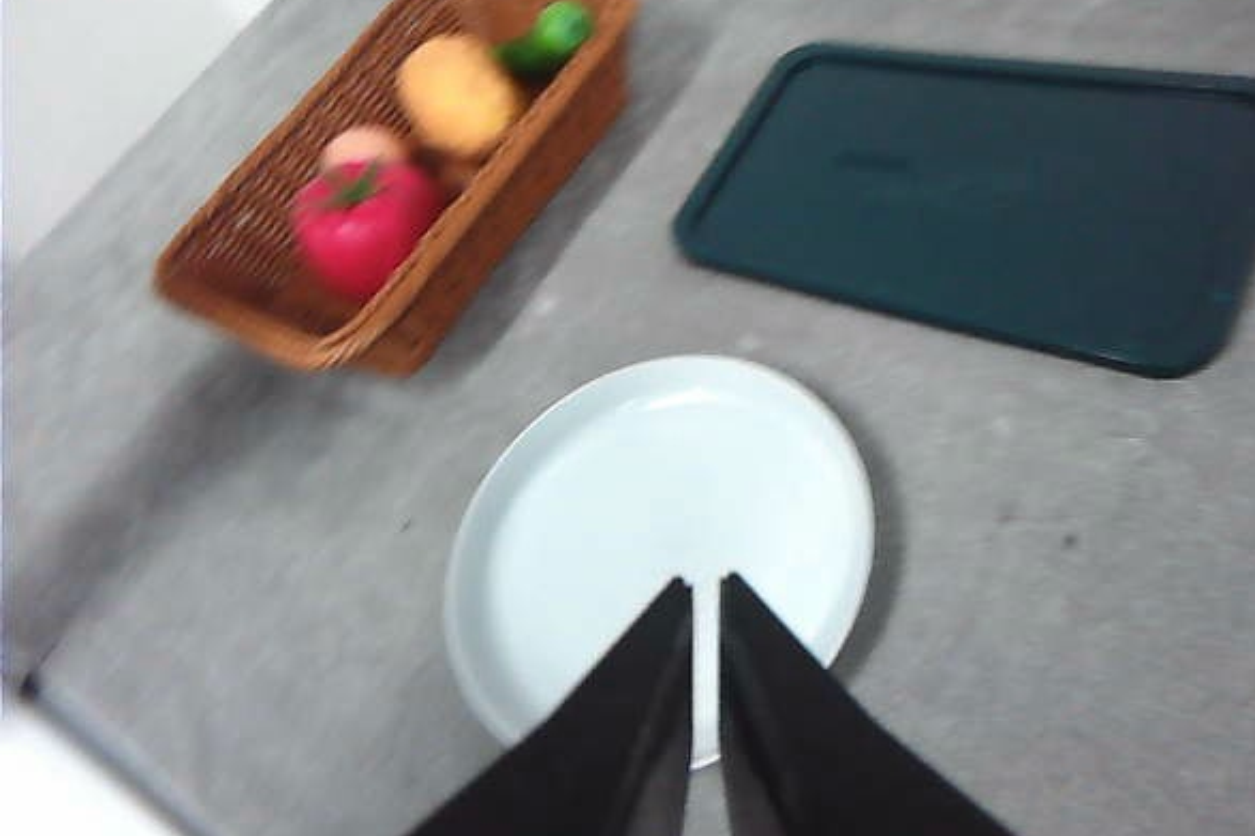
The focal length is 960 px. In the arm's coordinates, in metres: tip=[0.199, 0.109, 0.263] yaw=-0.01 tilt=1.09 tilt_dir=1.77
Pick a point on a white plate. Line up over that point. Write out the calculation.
White plate: pixel (700, 469)
Going straight down, the gripper lands: below the image
Error right in the image ≈ -0.090 m
Error up in the image ≈ 0.182 m
Image right, in the arm's axes = (cos(yaw), sin(yaw)) = (cos(-0.01), sin(-0.01)) = (1.000, -0.010)
Image up, in the arm's axes = (-sin(yaw), cos(yaw)) = (0.010, 1.000)
Move = error right · image right + error up · image up = -0.090 · (1.000, -0.010) + 0.182 · (0.010, 1.000) = (-0.088, 0.183) m
Goal = tip + move = (0.199, 0.109) + (-0.088, 0.183) = (0.111, 0.292) m
Length of the move = √((-0.088)² + 0.183²) = 0.203 m
Lined up to begin with (within 0.02 m)? 0.203 ≥ 0.02, so no
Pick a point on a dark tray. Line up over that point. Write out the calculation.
Dark tray: pixel (1061, 208)
Going straight down, the gripper lands: below the image
Error right in the image ≈ 0.086 m
Error up in the image ≈ 0.282 m
Image right, in the arm's axes = (cos(yaw), sin(yaw)) = (cos(-0.01), sin(-0.01)) = (1.000, -0.010)
Image up, in the arm's axes = (-sin(yaw), cos(yaw)) = (0.010, 1.000)
Move = error right · image right + error up · image up = 0.086 · (1.000, -0.010) + 0.282 · (0.010, 1.000) = (0.089, 0.281) m
Goal = tip + move = (0.199, 0.109) + (0.089, 0.281) = (0.288, 0.390) m
Length of the move = √(0.089² + 0.281²) = 0.295 m
Lined up to begin with (within 0.02 m)? 0.295 ≥ 0.02, so no
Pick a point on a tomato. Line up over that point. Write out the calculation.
Tomato: pixel (364, 217)
Going straight down, the gripper lands: below the image
Error right in the image ≈ -0.248 m
Error up in the image ≈ 0.328 m
Image right, in the arm's axes = (cos(yaw), sin(yaw)) = (cos(-0.01), sin(-0.01)) = (1.000, -0.010)
Image up, in the arm's axes = (-sin(yaw), cos(yaw)) = (0.010, 1.000)
Move = error right · image right + error up · image up = -0.248 · (1.000, -0.010) + 0.328 · (0.010, 1.000) = (-0.245, 0.330) m
Goal = tip + move = (0.199, 0.109) + (-0.245, 0.330) = (-0.046, 0.439) m
Length of the move = √((-0.245)² + 0.330²) = 0.411 m
Lined up to begin with (within 0.02 m)? 0.411 ≥ 0.02, so no
